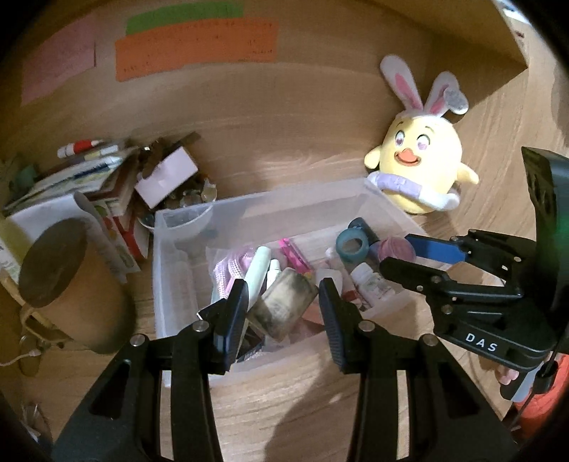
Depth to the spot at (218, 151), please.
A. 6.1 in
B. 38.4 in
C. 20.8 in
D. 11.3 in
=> D
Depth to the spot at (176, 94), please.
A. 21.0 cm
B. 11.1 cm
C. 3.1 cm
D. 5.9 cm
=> A
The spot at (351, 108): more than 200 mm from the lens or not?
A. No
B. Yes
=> B
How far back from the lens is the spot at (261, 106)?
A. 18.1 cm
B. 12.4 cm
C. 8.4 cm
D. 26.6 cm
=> D
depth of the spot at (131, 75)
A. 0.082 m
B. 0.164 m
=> B
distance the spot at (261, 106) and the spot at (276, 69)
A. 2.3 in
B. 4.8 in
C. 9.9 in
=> A
